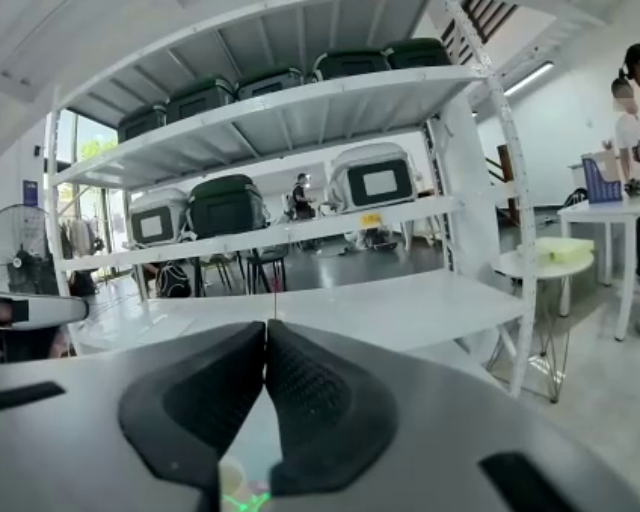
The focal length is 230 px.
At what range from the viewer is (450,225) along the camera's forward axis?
1.268 metres

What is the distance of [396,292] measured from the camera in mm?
1130

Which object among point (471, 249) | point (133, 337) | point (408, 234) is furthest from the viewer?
point (408, 234)

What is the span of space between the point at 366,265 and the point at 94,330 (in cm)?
297.1

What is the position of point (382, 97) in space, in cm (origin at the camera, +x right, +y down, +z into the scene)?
(26.3, -58.0, 73.8)

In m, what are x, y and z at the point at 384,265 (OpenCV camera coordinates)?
(0.844, 0.129, 3.075)

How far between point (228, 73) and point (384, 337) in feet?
4.507

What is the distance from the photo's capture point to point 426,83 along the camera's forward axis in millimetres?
632

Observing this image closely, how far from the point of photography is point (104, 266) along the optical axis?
0.667 metres

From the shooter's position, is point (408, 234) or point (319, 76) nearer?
point (319, 76)

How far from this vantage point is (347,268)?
3.179 metres

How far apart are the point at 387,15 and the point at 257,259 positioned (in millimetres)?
2025

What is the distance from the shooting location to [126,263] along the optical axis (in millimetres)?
666

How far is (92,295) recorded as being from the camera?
2869 millimetres

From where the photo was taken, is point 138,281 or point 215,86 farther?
point 138,281

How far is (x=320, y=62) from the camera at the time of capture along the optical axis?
0.667 meters

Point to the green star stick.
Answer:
(243, 506)

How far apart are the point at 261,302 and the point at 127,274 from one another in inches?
193.71
